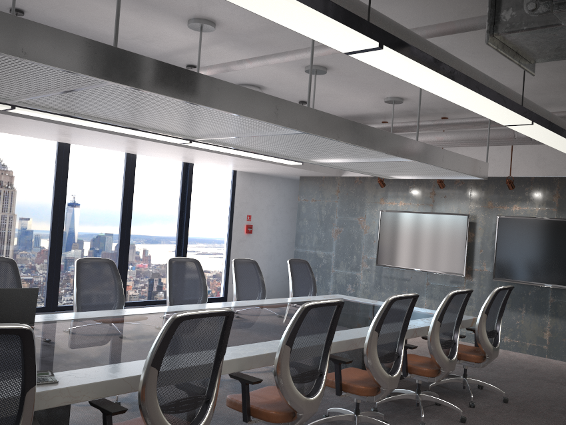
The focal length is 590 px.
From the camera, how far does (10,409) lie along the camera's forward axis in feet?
7.86

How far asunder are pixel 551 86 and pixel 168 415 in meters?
5.58

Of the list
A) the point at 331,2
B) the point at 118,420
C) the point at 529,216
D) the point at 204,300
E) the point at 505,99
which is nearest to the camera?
the point at 331,2

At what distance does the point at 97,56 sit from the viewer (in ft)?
10.3

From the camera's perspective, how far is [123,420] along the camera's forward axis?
4.60 m

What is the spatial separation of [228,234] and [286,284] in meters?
2.00

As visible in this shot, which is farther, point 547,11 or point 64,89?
point 64,89

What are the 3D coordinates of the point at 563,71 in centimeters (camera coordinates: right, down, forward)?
(285, -143, 591)

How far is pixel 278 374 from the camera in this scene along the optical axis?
11.5ft

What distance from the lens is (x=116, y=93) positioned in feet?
11.9

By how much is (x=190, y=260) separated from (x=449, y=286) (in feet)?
15.1

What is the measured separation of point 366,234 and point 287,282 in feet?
9.47

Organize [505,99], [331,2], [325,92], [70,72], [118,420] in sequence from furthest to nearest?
[325,92]
[118,420]
[505,99]
[70,72]
[331,2]

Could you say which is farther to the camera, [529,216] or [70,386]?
[529,216]

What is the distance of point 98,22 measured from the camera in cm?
559

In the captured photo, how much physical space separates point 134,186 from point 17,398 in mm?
7625

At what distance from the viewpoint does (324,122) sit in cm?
456

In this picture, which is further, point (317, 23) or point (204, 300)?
point (204, 300)

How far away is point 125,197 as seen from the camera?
9.70 m

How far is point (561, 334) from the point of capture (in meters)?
7.99

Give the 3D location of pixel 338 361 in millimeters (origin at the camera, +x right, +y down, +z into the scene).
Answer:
(407, 1089, 4299)

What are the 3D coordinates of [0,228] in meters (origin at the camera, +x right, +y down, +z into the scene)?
(-3.89, 0.23, 8.29)

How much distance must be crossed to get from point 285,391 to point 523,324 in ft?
19.5
